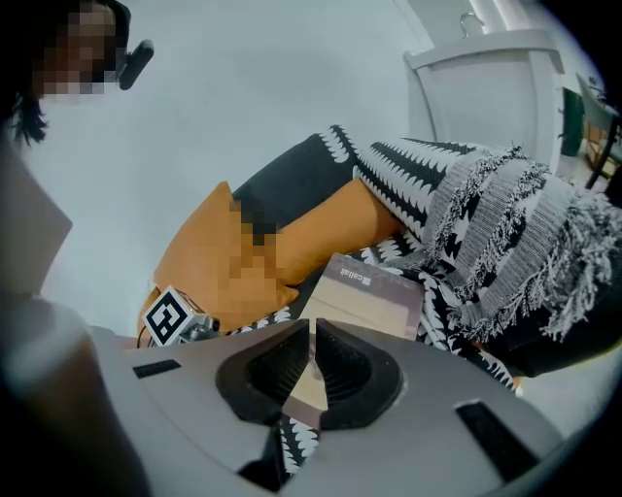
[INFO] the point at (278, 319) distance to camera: 13.7 inches
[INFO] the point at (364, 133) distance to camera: 16.7 inches
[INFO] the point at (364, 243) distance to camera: 13.0 inches
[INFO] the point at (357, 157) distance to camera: 15.4 inches
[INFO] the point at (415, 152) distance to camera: 7.9 inches
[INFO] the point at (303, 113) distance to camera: 15.1 inches
